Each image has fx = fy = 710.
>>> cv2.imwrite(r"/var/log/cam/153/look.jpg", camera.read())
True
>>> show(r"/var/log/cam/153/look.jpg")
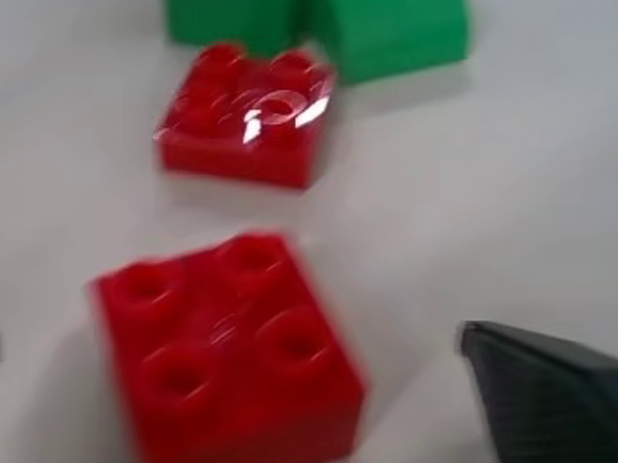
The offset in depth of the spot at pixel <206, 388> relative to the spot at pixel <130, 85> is -3.2 inches.
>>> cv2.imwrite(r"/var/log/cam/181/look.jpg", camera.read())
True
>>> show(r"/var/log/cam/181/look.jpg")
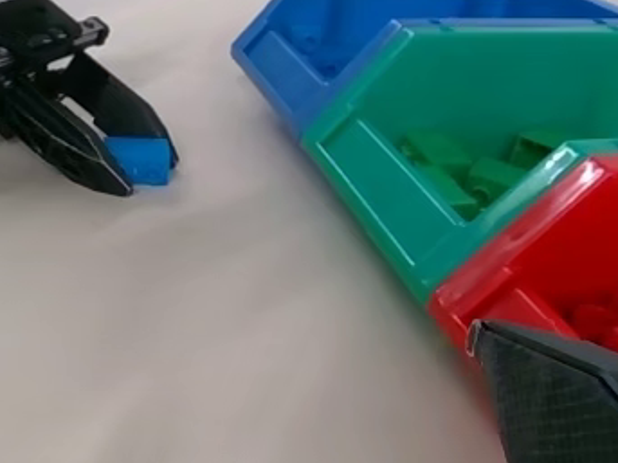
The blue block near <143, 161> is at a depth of 12.8 inches.
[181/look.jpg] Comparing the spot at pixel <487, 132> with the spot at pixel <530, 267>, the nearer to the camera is the spot at pixel <530, 267>.
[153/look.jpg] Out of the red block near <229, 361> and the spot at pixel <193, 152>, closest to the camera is the red block near <229, 361>.
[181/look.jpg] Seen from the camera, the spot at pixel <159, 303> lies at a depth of 10.0 inches.
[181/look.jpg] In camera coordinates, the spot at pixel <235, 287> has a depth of 10.6 inches.
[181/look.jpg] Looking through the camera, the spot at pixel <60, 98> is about 13.9 inches away.
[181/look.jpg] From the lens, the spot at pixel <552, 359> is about 3.5 inches away.
